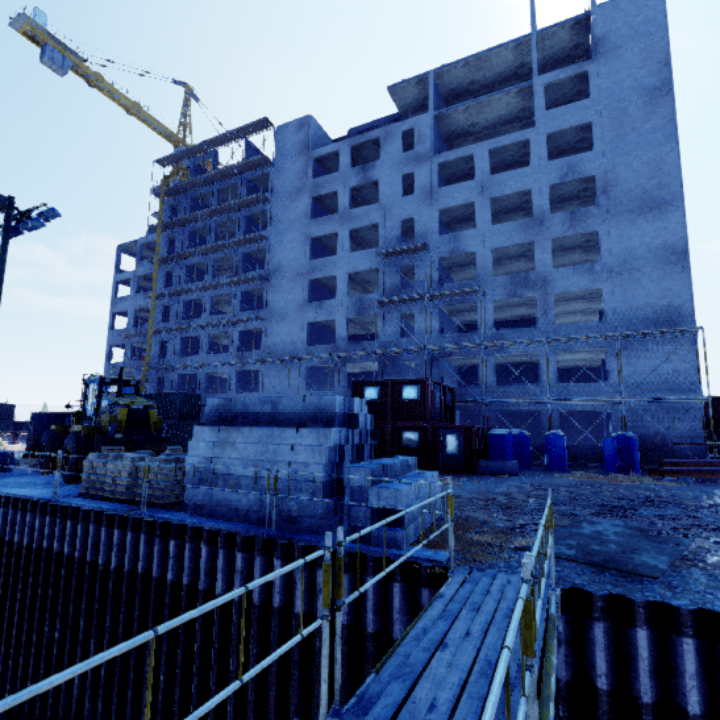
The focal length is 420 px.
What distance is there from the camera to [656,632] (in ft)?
18.5

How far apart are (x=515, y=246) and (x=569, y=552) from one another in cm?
2860

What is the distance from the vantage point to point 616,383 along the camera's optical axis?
26795 mm

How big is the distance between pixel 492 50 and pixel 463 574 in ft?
133

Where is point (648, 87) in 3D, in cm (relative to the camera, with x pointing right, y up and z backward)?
(1908, 1801, -2881)

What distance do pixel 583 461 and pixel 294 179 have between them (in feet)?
114

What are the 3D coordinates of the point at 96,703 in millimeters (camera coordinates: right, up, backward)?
(-6427, -8384, -9911)

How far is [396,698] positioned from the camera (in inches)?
134

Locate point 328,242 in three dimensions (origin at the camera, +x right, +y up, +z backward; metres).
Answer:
(-3.13, 11.34, -41.36)

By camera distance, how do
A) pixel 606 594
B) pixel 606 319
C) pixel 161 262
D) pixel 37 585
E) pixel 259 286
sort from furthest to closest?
pixel 161 262
pixel 259 286
pixel 606 319
pixel 37 585
pixel 606 594

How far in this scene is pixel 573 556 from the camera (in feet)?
24.7

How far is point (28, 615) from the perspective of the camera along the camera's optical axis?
11399 millimetres

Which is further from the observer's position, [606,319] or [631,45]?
[631,45]

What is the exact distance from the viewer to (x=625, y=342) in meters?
26.9

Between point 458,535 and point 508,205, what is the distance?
104 ft

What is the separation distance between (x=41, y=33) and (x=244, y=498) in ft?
220

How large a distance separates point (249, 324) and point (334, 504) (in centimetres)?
3398

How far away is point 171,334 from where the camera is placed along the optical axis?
149ft

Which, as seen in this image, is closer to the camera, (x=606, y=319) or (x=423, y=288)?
(x=606, y=319)

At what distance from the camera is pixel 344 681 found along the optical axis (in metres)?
7.24

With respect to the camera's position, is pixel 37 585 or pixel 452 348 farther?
pixel 452 348

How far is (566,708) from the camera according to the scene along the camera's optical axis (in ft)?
19.1

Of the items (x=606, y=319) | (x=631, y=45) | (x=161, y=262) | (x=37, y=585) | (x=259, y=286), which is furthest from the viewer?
(x=161, y=262)
